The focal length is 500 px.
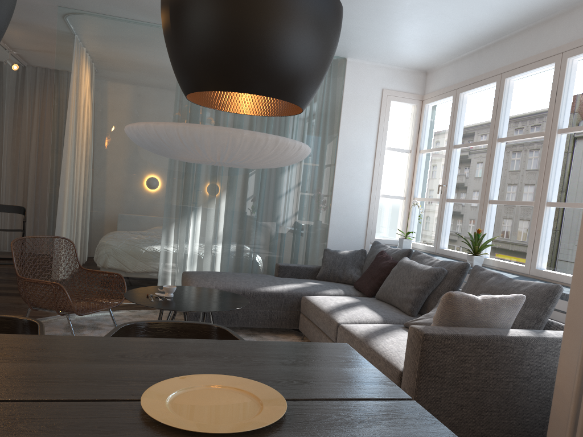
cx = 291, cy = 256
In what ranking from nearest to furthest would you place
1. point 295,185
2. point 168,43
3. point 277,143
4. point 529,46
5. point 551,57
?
point 168,43 → point 277,143 → point 551,57 → point 529,46 → point 295,185

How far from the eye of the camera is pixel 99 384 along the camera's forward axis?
51.4 inches

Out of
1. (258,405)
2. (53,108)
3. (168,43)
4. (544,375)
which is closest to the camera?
(168,43)

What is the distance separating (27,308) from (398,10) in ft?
13.5

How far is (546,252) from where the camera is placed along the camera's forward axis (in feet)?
106

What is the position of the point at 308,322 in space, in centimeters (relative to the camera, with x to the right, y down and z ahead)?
(14, 54, 412)

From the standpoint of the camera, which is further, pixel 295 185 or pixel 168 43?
pixel 295 185

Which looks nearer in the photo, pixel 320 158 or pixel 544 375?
pixel 544 375

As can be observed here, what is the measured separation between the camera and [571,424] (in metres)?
2.16

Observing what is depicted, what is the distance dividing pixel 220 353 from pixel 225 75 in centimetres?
95

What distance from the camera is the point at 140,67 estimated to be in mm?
4914

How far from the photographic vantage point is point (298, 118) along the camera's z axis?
5.35m

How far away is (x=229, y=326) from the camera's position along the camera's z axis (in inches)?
169

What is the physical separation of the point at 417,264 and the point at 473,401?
1.75m

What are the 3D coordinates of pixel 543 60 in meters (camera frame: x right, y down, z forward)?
(1.93, -1.51, 3.86)

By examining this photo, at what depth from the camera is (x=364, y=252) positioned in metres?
5.17

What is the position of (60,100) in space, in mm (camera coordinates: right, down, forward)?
(-2198, -1476, 4781)

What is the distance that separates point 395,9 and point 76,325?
143 inches

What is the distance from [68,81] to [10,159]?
333 centimetres

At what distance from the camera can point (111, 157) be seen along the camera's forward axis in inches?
195

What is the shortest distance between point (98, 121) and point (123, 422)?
4.39 metres

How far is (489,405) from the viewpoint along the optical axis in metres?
2.51

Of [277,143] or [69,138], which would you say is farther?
[69,138]
